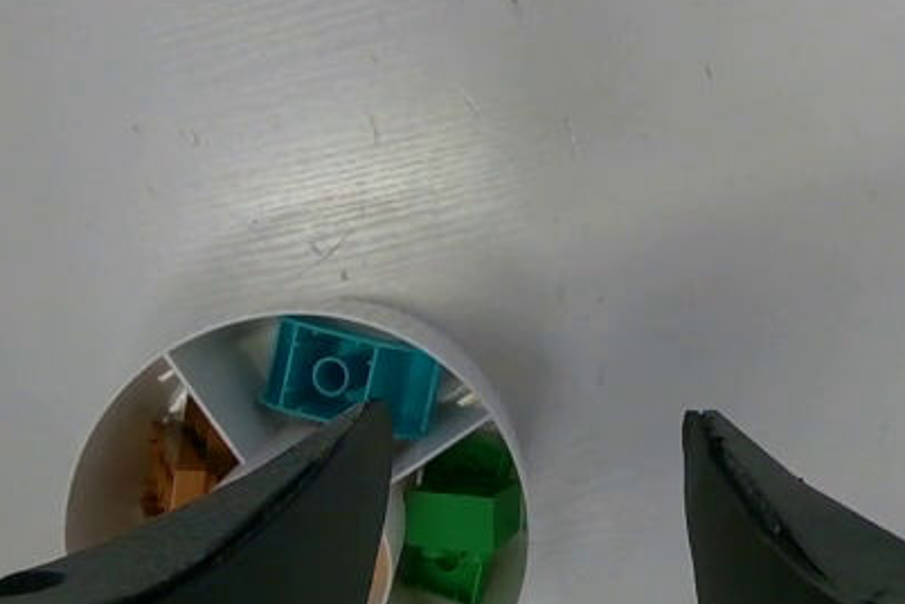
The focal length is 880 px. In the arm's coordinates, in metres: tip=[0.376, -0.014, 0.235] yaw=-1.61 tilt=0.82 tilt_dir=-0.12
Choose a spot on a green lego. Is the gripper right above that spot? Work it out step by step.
Green lego: at (460, 528)
Going straight down, the gripper lands at: (513, 327)
Gap right in the image ≈ -0.019 m
Gap up in the image ≈ -0.063 m
Image right, in the arm's axes = (cos(yaw), sin(yaw)) = (cos(-1.61), sin(-1.61)) = (-0.039, -0.999)
Image up, in the arm's axes = (-sin(yaw), cos(yaw)) = (0.999, -0.039)
Move = gap right × image right + gap up × image up = -0.019 × (-0.039, -0.999) + (-0.063) × (0.999, -0.039) = (-0.062, 0.021) m
New position = tip + move = (0.376, -0.014) + (-0.062, 0.021) = (0.314, 0.007) m
Distance to move = √((-0.062)² + 0.021²) = 0.065 m
Lined up (within 0.02 m)? 0.065 ≥ 0.02, so no
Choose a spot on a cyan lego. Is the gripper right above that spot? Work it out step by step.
Cyan lego: at (338, 375)
Going straight down, the gripper lands at: (513, 327)
Gap right in the image ≈ -0.062 m
Gap up in the image ≈ -0.012 m
Image right, in the arm's axes = (cos(yaw), sin(yaw)) = (cos(-1.61), sin(-1.61)) = (-0.039, -0.999)
Image up, in the arm's axes = (-sin(yaw), cos(yaw)) = (0.999, -0.039)
Move = gap right × image right + gap up × image up = -0.062 × (-0.039, -0.999) + (-0.012) × (0.999, -0.039) = (-0.010, 0.062) m
New position = tip + move = (0.376, -0.014) + (-0.010, 0.062) = (0.366, 0.048) m
Distance to move = √((-0.010)² + 0.062²) = 0.063 m
Lined up (within 0.02 m)? 0.063 ≥ 0.02, so no
